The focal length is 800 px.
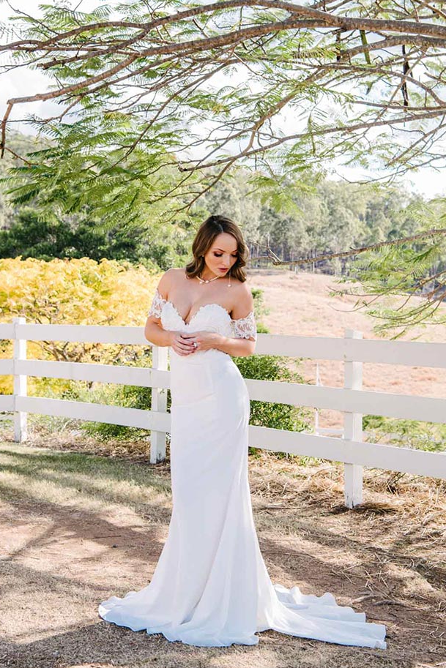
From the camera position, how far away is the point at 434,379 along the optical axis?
27.7 metres

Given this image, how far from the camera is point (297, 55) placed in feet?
16.8

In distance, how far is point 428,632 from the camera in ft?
13.2

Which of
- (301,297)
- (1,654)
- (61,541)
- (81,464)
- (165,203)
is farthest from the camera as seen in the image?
(301,297)

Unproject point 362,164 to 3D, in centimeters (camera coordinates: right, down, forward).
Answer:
(130, -158, 736)

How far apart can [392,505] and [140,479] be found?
2.17 metres

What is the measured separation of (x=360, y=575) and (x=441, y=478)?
108 centimetres

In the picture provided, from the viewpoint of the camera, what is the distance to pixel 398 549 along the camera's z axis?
17.6ft

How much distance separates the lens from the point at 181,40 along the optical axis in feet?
18.3

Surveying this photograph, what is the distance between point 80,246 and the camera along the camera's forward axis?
1037 inches

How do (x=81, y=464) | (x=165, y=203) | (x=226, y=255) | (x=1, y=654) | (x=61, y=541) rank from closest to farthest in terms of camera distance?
(x=1, y=654)
(x=226, y=255)
(x=61, y=541)
(x=165, y=203)
(x=81, y=464)

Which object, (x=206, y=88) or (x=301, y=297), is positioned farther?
(x=301, y=297)

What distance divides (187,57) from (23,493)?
11.9ft

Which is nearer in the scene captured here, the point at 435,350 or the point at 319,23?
the point at 319,23

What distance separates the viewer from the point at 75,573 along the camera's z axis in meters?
4.65

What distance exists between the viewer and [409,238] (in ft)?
18.9

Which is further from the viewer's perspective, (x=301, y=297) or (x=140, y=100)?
(x=301, y=297)

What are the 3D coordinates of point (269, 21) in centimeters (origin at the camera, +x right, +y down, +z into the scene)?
(32, -215, 539)

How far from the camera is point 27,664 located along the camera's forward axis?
3.31m

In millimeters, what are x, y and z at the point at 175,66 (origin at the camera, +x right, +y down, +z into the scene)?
(-316, -1772, 5209)

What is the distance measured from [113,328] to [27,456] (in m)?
1.52

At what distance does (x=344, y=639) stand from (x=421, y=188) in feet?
62.7

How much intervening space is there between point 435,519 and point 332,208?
99.7 ft
